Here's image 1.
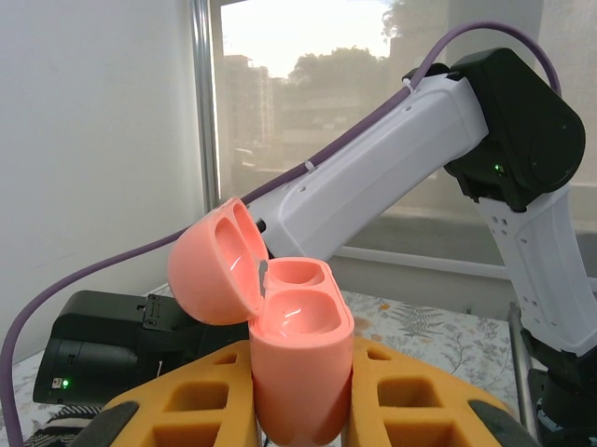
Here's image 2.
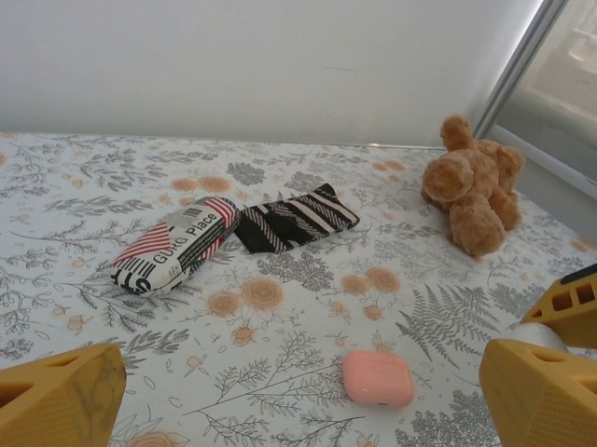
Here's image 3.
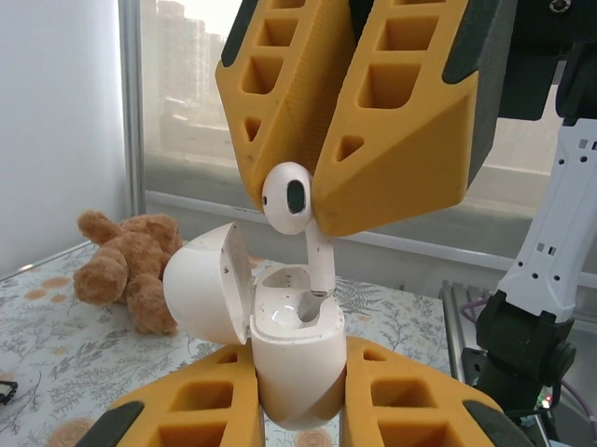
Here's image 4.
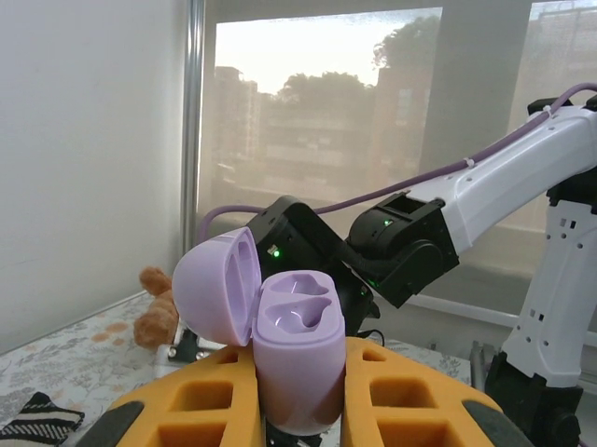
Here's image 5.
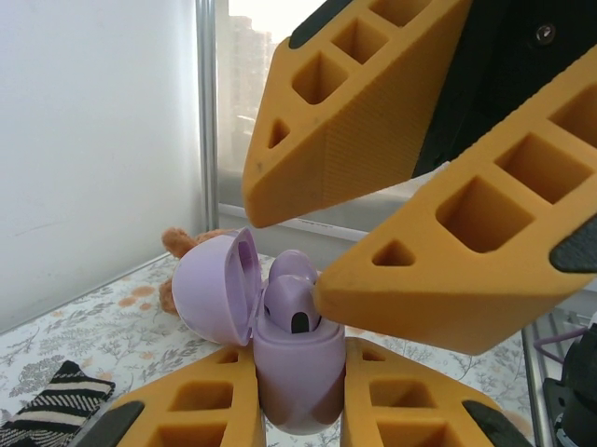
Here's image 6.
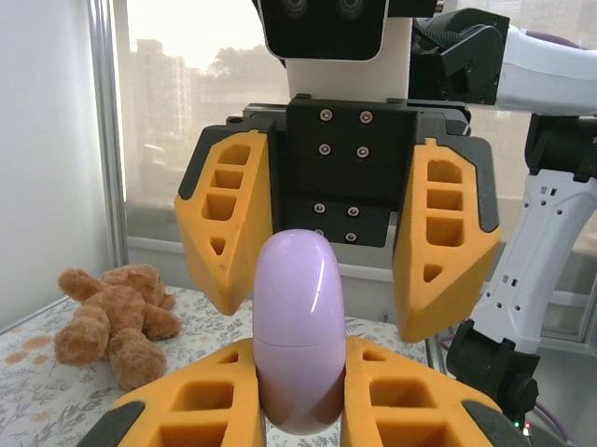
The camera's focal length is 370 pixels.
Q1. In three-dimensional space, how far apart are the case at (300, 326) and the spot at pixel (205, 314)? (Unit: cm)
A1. 68.9 cm.

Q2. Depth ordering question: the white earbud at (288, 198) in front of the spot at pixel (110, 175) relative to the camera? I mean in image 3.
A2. Yes.

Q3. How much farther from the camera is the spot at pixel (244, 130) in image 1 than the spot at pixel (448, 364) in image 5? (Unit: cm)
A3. 44.5 cm.

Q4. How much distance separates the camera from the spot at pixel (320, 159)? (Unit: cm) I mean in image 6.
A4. 16.0 cm.

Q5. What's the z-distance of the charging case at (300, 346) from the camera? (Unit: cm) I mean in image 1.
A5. 6.4 cm.

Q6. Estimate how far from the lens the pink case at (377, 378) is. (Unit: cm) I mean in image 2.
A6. 29.9 cm.

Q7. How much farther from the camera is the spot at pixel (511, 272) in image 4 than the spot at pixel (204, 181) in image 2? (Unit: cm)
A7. 26.0 cm.

